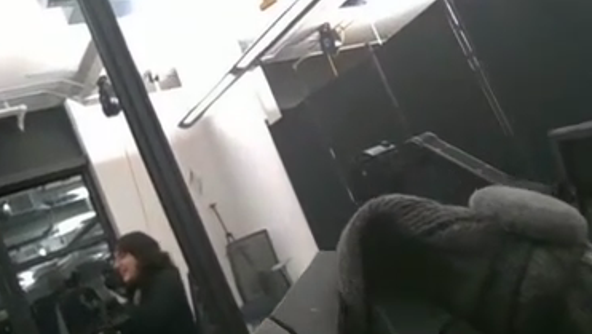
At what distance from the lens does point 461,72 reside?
2.069 metres

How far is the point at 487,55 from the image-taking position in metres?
1.968

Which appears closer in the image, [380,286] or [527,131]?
[380,286]

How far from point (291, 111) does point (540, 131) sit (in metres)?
1.480

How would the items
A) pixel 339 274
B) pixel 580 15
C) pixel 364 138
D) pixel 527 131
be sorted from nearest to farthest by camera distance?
pixel 339 274, pixel 580 15, pixel 527 131, pixel 364 138

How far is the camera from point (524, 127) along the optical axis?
1929 millimetres

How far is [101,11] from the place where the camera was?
0.784 meters

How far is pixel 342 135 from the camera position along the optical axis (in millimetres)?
2740

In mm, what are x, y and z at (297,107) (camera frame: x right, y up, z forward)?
(10, 333, 2977)

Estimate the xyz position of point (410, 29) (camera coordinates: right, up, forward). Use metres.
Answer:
(0.487, 0.578, 2.206)

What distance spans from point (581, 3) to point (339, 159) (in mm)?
1420

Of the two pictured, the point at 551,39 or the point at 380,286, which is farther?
the point at 551,39

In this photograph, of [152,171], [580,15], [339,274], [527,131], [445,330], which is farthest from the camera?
[527,131]

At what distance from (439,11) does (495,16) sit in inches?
9.43

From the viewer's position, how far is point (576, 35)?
1712 millimetres

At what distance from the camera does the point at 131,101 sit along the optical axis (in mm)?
744

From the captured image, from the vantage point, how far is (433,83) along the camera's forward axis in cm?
219.2

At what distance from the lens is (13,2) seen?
11.340 ft

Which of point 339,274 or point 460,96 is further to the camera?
point 460,96

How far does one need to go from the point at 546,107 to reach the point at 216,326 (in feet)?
5.193

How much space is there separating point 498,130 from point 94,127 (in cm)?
370.2

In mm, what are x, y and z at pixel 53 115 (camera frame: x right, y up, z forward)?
(-2174, 452, 4665)
